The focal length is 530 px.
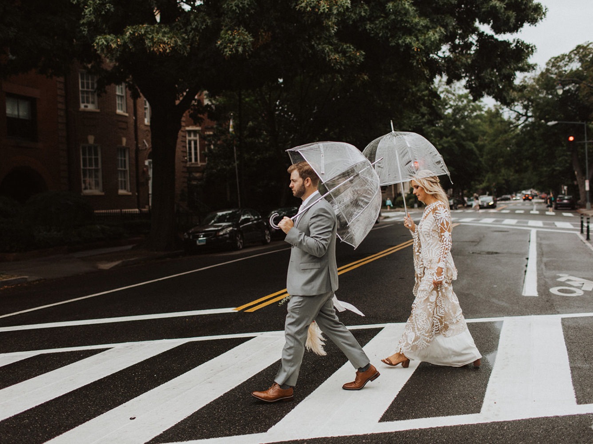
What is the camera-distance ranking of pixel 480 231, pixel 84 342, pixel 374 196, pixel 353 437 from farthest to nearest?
pixel 480 231 > pixel 84 342 > pixel 374 196 > pixel 353 437

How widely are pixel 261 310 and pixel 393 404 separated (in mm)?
4073

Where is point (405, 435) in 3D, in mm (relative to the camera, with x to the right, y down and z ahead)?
(781, 1529, 3805)

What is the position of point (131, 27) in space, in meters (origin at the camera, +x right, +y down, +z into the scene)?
(-3.80, -4.49, 12.36)

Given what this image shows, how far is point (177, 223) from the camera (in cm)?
2616

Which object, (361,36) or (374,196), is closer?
(374,196)

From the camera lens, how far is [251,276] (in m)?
12.0

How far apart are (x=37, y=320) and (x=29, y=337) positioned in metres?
1.19

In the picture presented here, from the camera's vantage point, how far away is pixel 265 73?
15899mm

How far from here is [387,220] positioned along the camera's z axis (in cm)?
3569

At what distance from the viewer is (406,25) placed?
46.1ft

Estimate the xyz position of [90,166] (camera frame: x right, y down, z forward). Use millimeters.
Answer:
(-10607, -2875, 27715)

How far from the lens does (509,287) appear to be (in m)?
9.91

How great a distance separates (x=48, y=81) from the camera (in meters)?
25.1

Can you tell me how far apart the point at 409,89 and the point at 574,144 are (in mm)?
30894

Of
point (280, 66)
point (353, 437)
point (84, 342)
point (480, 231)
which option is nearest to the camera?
point (353, 437)

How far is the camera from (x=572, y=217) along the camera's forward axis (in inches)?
1329

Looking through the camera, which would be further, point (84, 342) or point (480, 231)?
point (480, 231)

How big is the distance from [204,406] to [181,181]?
32188mm

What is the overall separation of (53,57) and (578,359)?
15826 millimetres

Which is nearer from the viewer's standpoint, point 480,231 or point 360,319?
point 360,319

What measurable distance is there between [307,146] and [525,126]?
52.4m

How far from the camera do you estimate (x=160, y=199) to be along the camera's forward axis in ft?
60.2
